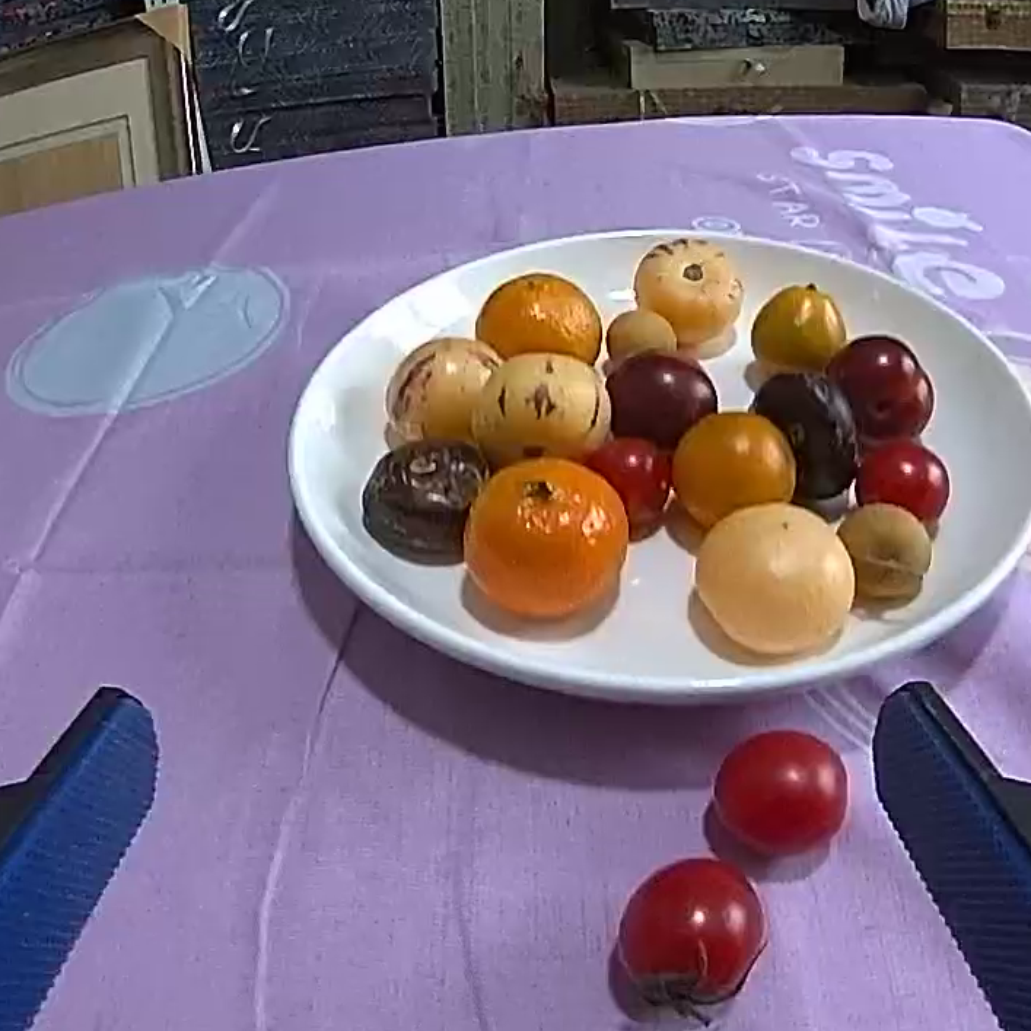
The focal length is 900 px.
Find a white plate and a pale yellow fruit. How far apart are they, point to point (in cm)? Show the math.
White plate: at (639, 648), depth ~ 24.4 cm
Pale yellow fruit: at (776, 576), depth ~ 22.4 cm
Difference across the image ~ 4.0 cm
Depth difference = 24.4 - 22.4 = 2.0 cm
Distance = sqrt(difference across the image**2 + depth difference**2) = sqrt(4.0**2 + 2.0**2) = 4.5 cm
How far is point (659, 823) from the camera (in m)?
0.207
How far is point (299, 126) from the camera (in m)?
1.346
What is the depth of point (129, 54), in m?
1.162
